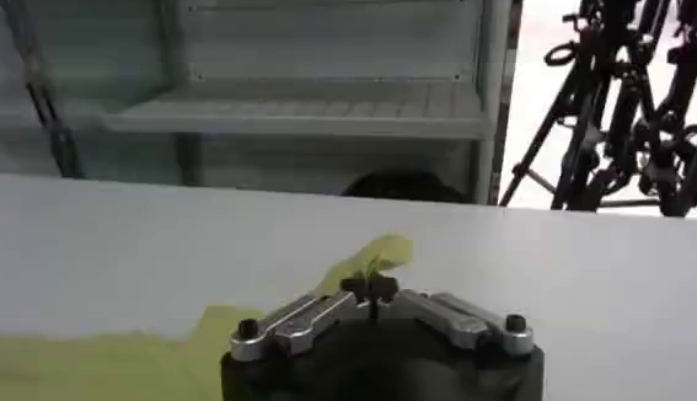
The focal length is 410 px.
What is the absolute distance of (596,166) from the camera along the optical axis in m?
0.867

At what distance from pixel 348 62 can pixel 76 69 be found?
0.670 metres

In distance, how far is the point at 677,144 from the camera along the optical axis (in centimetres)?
86.9

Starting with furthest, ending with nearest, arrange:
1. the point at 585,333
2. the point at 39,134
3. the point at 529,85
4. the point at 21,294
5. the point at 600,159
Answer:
the point at 39,134 > the point at 529,85 > the point at 600,159 > the point at 21,294 > the point at 585,333

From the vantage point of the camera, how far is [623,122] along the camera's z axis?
76.4cm

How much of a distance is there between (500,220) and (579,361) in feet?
0.497

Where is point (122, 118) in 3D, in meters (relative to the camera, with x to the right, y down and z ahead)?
(-0.547, -0.198, 0.993)

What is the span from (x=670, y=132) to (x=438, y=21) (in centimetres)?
60.0

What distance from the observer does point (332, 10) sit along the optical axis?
1113 mm

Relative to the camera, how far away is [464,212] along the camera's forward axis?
14.45 inches

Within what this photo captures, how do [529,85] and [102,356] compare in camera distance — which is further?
[529,85]

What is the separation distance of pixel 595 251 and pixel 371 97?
780 mm

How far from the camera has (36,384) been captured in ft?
0.735

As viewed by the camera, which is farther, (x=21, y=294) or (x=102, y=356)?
(x=21, y=294)

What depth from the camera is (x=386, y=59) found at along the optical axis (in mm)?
1138

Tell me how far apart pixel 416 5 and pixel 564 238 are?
919 millimetres

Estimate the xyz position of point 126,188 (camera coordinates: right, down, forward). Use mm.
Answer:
(-244, -13, 451)

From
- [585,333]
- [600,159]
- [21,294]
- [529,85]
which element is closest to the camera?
[585,333]

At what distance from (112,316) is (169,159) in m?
1.130

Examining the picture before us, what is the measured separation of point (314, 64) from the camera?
3.897 ft

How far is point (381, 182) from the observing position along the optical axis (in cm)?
106.7

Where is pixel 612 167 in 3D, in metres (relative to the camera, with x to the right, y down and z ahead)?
(0.575, -0.071, 0.862)
